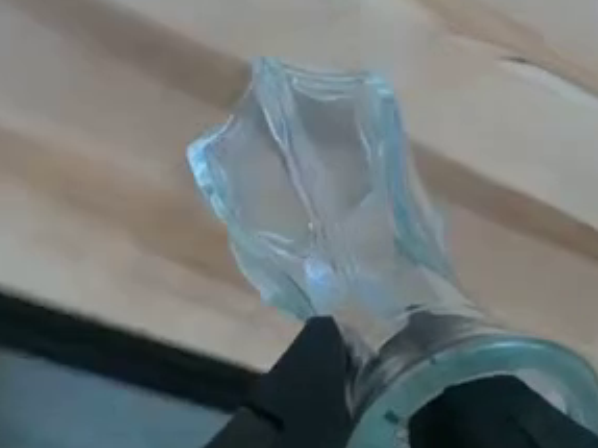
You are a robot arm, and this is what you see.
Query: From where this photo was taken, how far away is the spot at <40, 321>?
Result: 8.5 in
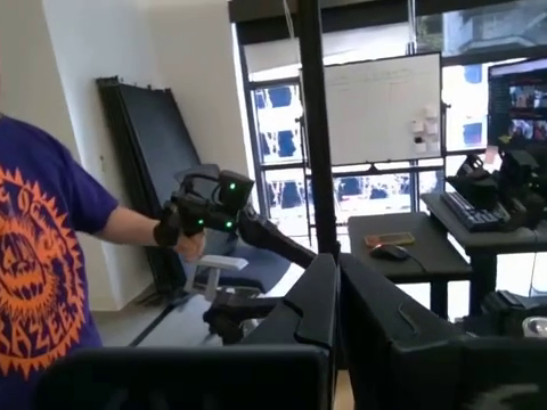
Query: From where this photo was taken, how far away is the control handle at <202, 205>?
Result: 29.5 in
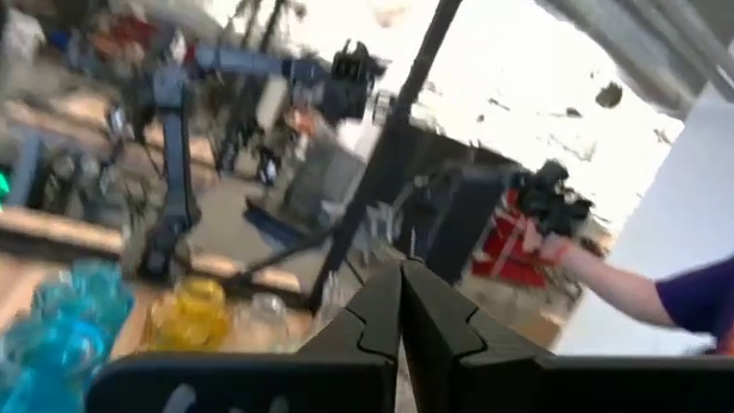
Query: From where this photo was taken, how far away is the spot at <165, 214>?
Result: 29.7 in
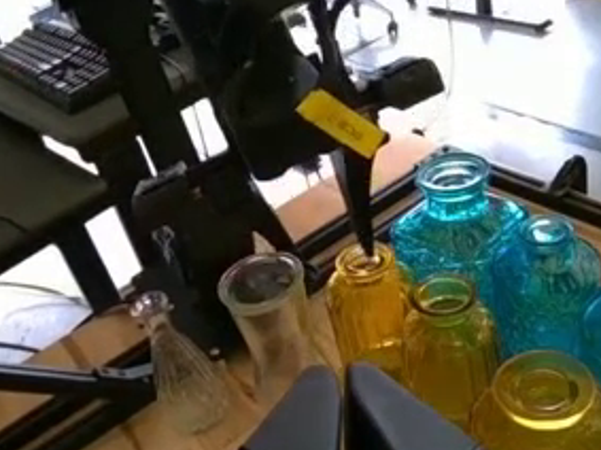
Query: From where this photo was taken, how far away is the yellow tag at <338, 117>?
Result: 13.5 in
